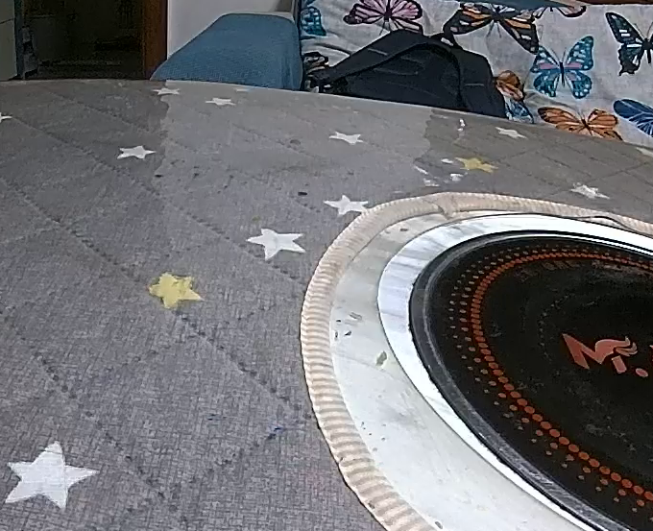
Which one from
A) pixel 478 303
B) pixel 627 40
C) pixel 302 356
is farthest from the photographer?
pixel 627 40

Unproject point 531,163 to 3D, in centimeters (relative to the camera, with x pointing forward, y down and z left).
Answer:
(45.9, -7.0, -13.6)

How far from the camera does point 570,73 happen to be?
172.9cm

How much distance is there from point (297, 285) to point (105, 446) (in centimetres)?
11.0

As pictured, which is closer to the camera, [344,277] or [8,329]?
[8,329]

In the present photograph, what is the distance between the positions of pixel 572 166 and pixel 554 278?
0.191 meters

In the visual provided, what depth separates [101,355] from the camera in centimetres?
21.9

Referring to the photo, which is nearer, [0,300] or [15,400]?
[15,400]

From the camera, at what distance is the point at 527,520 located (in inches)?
7.01

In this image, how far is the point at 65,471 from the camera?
0.171m

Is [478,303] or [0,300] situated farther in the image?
[478,303]

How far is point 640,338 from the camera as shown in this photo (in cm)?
27.7

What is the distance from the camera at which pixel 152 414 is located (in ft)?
0.645

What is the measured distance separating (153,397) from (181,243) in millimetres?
105

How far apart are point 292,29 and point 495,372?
161.4 centimetres

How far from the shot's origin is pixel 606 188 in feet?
1.453

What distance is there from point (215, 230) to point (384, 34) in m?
1.522

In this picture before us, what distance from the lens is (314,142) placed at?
43.7 cm

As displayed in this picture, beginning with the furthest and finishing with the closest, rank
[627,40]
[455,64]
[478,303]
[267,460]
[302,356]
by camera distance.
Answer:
[627,40] > [455,64] > [478,303] > [302,356] > [267,460]

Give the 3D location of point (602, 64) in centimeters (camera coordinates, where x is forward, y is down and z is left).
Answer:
(172.2, -53.9, -72.3)

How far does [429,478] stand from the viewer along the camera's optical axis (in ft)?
0.618

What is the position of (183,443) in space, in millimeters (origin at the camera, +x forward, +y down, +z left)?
(187, 48, 38)

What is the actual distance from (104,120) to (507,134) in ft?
0.932
